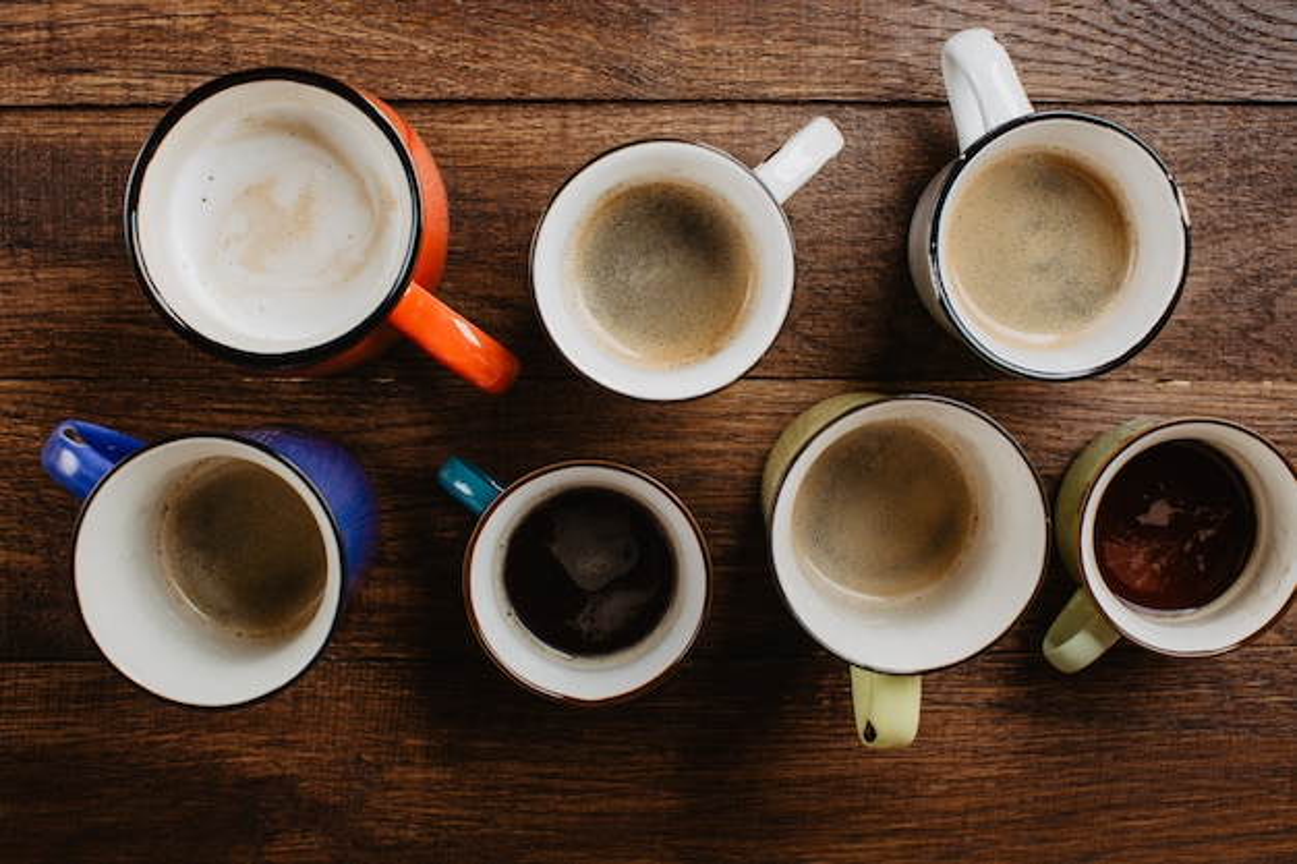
The Euclidean distance from the white mug with green handle located at (x=902, y=539) to the coffee cup rim located at (x=160, y=293) measures 24 centimetres.
The segment joining the white ceramic cup located at (x=1105, y=158) and the dark reddish brown drink located at (x=1175, y=527) has a length of 12 centimetres.
The actual distance between the surface at (x=844, y=552) and the blue enamel mug located at (x=212, y=554) is close to 20 centimetres.
The photo places the blue enamel mug located at (x=212, y=554) at a depth of 53 centimetres.
The camera sees the white mug with green handle located at (x=902, y=539) at a depth of 54 centimetres.
